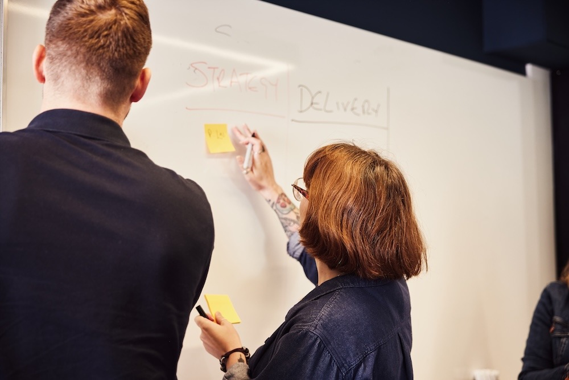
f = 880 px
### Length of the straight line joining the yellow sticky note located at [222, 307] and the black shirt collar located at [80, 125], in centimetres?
70.4

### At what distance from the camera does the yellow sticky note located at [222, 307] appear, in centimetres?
192.7

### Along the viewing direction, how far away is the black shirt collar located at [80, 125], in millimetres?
1344

